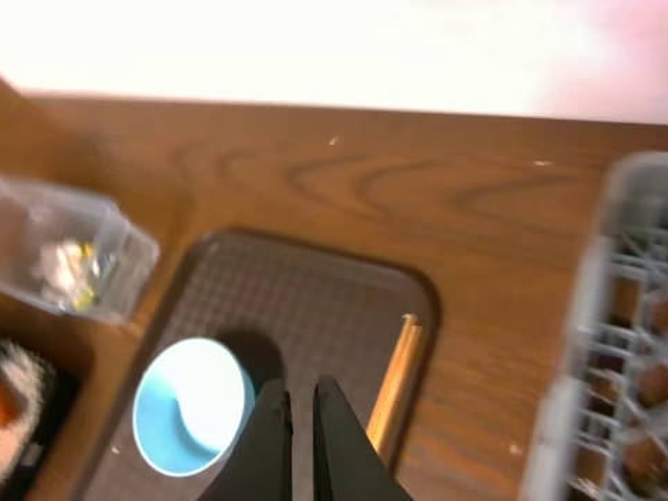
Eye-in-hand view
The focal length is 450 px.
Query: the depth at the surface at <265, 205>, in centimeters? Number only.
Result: 53.3
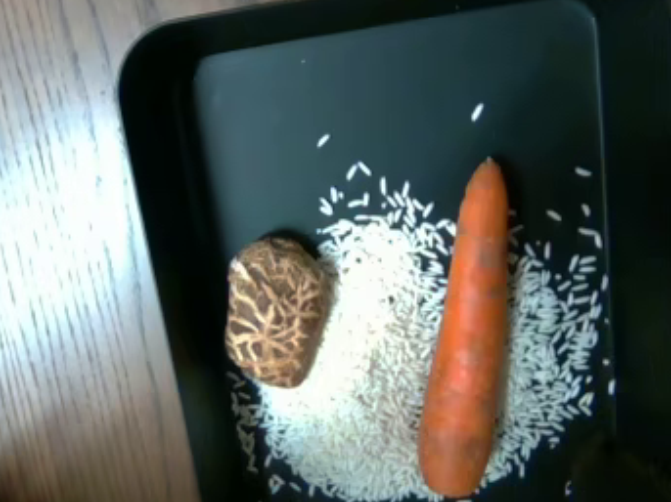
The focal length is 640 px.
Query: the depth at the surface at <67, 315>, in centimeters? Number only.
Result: 28.8
